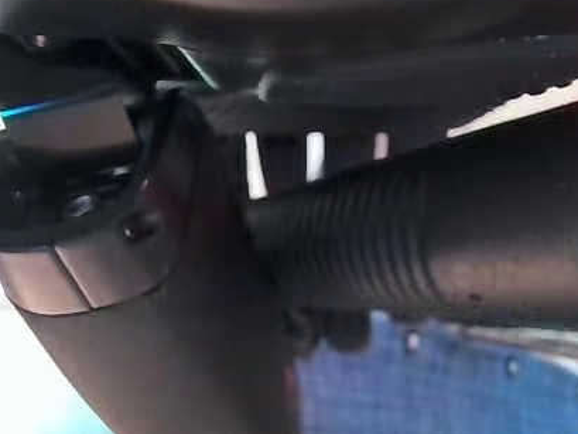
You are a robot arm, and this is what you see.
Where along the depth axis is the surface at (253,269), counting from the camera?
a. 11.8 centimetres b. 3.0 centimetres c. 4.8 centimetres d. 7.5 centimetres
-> d.
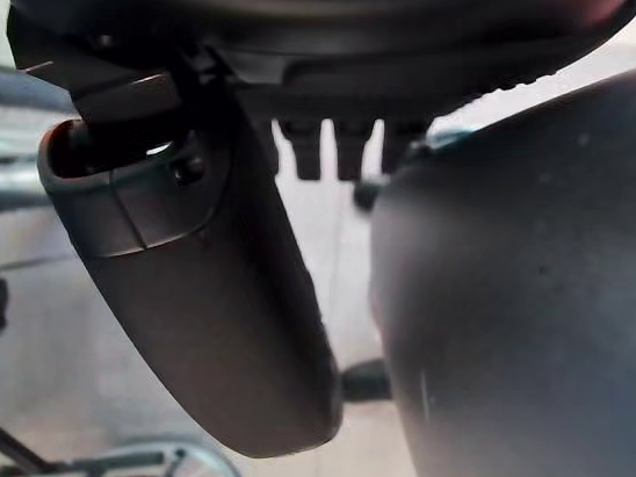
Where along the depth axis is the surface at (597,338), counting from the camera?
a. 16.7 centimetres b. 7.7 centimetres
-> b.
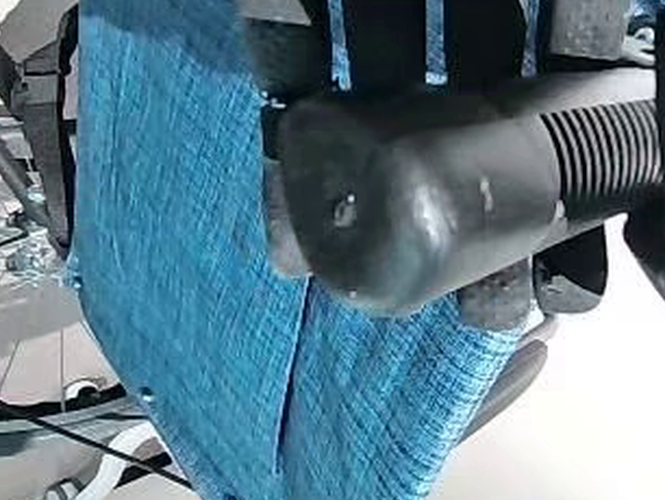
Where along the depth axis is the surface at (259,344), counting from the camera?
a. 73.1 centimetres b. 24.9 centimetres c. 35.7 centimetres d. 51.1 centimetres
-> c.
